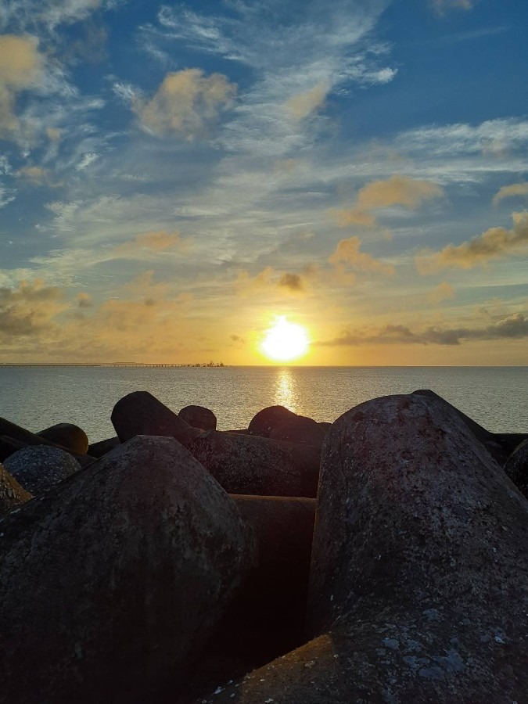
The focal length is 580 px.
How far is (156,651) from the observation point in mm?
3477

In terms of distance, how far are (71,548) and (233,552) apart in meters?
1.06

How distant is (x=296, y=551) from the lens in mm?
4852

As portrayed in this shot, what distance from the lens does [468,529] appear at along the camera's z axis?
378 centimetres

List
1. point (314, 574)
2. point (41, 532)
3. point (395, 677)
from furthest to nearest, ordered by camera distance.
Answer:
point (314, 574) > point (41, 532) > point (395, 677)

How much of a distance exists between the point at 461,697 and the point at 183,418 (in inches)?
649

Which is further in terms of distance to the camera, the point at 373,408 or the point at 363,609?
the point at 373,408

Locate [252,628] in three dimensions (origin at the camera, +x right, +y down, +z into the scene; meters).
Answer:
(-0.09, 2.10, 4.42)

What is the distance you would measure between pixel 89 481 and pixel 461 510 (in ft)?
7.90

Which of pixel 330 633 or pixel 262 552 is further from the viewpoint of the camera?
pixel 262 552

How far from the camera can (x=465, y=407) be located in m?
63.4

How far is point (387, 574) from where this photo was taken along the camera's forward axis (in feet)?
12.2

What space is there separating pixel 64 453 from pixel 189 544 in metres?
5.20

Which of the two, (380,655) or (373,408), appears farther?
(373,408)

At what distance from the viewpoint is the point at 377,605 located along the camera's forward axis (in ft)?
11.8

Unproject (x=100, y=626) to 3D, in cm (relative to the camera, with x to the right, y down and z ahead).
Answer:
(-91, 153, 325)

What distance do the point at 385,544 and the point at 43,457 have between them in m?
5.49

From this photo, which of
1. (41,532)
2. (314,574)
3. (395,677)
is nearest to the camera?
(395,677)

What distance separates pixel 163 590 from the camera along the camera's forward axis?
134 inches

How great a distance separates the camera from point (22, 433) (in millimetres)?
12406

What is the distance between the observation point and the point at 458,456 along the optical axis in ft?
13.8

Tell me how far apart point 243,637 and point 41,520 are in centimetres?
183

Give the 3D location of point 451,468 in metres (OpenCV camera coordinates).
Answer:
(1.32, 0.82, 4.10)
